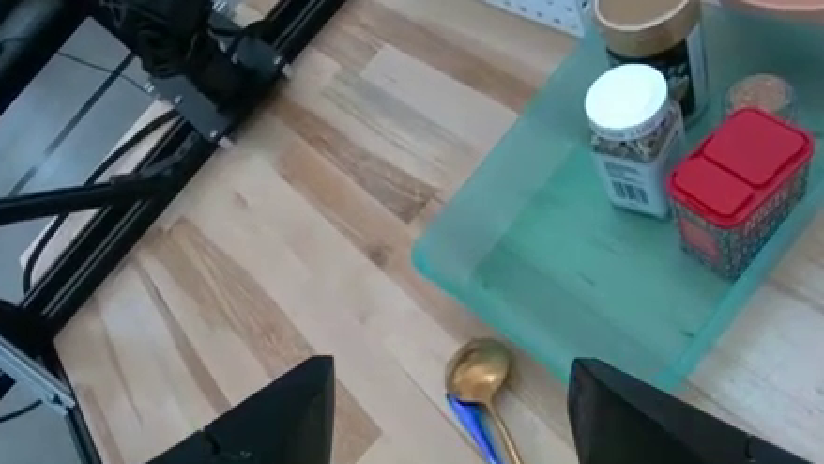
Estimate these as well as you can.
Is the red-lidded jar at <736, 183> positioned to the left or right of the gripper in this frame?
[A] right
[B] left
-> [A] right
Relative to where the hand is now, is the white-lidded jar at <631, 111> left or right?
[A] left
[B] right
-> [B] right
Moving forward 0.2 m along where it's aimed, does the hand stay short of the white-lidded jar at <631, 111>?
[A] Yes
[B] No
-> [A] Yes
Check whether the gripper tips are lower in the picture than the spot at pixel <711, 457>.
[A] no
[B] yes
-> [A] no
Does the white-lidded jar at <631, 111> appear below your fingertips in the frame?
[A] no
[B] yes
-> [A] no
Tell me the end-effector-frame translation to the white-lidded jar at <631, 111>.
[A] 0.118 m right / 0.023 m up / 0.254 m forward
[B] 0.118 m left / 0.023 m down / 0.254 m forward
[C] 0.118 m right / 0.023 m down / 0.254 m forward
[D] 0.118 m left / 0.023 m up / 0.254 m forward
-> [A] 0.118 m right / 0.023 m up / 0.254 m forward
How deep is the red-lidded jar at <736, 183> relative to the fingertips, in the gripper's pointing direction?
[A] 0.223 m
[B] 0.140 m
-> [A] 0.223 m
